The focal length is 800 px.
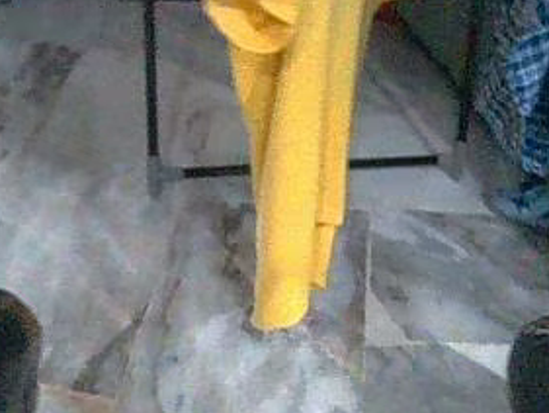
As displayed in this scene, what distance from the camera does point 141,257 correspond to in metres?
1.093

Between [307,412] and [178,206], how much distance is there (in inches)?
15.79

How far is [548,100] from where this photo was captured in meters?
0.809

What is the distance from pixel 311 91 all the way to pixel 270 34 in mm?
78

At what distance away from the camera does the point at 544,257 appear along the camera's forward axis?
124.3 cm

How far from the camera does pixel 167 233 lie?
44.84 inches

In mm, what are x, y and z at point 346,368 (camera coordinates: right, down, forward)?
(91, 208, 999)

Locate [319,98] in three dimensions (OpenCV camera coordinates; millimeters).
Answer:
(41, -101, 768)

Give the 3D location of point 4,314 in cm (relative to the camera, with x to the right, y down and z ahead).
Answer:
(-3.2, 1.3, 9.1)

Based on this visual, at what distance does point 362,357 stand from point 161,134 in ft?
1.800

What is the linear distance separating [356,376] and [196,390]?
0.682ft

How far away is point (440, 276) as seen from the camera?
1169mm

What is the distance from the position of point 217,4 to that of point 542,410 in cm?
61.3

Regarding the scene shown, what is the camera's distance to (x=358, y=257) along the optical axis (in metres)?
1.174

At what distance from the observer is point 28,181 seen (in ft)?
3.865

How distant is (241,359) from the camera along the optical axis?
3.219 ft

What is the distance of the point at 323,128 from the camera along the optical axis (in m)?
0.797
